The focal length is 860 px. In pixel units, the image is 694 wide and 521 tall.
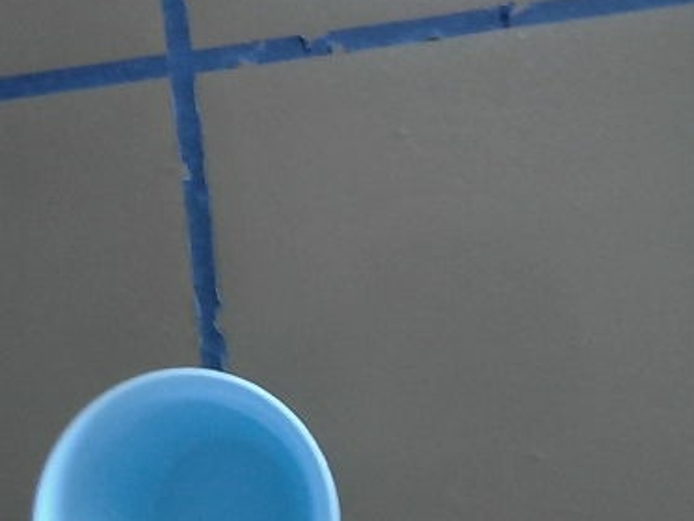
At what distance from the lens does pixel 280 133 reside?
0.328 m

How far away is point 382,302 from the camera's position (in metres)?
0.315

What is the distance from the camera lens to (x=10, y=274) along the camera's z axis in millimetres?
315

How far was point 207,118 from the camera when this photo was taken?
0.329 m

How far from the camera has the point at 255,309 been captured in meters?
0.313

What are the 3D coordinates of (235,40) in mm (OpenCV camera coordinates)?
(-44, -86, 336)

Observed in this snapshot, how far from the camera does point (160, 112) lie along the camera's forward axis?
329mm

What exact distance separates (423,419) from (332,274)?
62 mm

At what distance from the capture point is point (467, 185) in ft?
1.065

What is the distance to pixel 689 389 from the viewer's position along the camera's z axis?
310 millimetres

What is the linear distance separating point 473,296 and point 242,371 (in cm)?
8.8

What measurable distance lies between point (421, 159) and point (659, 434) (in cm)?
13.0

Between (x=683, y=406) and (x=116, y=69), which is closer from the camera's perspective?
(x=683, y=406)

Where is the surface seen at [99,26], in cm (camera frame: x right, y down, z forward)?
(-9.8, -9.3, 33.7)

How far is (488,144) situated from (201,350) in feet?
0.433

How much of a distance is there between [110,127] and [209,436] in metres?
0.125

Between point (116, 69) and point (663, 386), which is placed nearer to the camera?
point (663, 386)

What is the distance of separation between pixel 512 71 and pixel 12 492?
241mm

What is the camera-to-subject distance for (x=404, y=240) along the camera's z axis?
12.58 inches

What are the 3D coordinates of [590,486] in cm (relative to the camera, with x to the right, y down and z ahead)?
(8.4, 7.8, 30.2)
